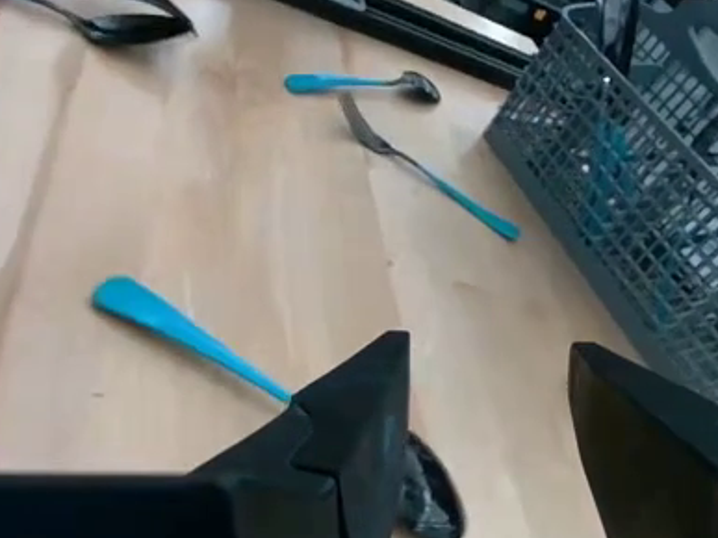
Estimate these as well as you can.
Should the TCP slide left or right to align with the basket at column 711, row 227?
Right
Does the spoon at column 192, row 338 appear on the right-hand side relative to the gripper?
No
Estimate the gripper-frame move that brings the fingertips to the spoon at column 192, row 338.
0.118m left, then 0.075m down, then 0.137m forward
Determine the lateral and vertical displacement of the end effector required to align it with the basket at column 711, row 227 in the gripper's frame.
0.176m right, then 0.075m down
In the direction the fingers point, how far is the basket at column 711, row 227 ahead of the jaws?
0.290m
